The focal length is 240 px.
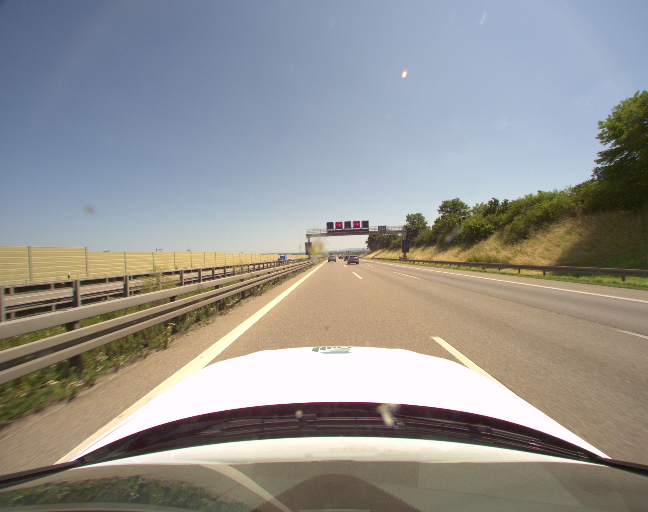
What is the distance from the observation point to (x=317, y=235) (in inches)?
2100

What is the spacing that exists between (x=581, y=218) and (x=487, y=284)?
18.1 meters

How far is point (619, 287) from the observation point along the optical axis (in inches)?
391

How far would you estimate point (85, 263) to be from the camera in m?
27.4

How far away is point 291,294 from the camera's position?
378 inches

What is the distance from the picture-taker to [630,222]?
16.5 m

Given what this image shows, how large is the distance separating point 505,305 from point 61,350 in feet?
29.9

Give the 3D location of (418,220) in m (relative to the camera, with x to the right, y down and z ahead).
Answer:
(28.30, -10.49, 76.48)

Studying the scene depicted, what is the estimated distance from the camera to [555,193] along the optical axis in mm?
25868

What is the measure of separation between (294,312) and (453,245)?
40.3m

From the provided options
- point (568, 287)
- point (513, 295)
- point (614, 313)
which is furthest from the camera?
point (568, 287)

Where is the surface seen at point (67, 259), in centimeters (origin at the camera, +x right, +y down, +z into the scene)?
(-2745, 51, 2553)

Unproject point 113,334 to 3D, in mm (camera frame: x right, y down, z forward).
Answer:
(-3052, 1125, 3443)

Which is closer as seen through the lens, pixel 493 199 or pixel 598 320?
pixel 598 320

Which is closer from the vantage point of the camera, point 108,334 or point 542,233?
point 108,334

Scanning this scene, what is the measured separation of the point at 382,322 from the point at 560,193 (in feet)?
107

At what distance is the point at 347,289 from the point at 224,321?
19.9 ft

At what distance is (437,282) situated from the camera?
12.9 meters

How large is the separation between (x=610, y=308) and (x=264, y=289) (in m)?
10.7

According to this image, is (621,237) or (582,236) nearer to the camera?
(621,237)

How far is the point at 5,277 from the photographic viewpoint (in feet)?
67.6

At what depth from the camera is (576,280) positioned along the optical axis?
12.3m

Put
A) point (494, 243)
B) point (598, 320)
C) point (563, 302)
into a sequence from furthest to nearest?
1. point (494, 243)
2. point (563, 302)
3. point (598, 320)
